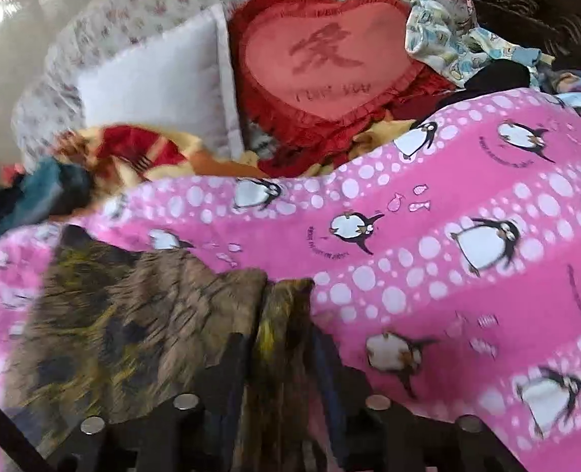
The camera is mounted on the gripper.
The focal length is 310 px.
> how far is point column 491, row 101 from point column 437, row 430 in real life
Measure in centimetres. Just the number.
30.2
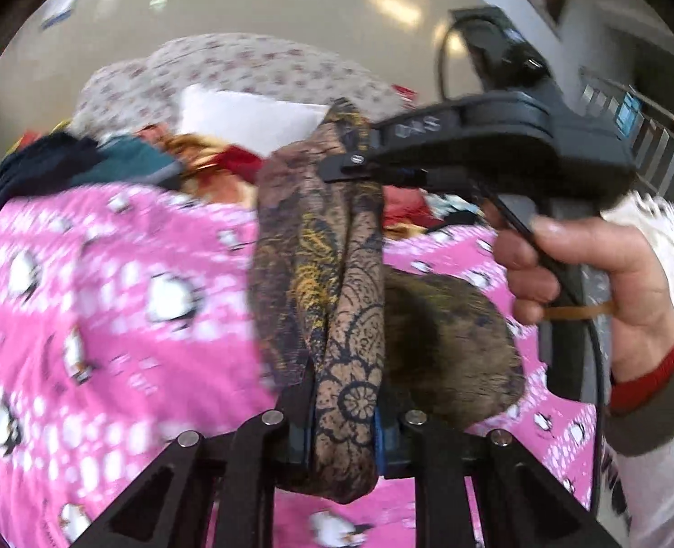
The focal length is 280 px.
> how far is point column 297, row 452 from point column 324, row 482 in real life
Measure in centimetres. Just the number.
2.2
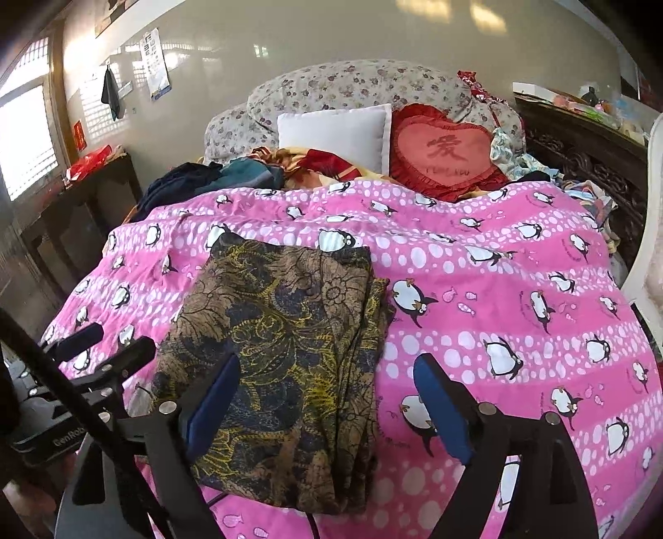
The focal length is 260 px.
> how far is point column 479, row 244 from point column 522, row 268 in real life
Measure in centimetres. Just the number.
12.8
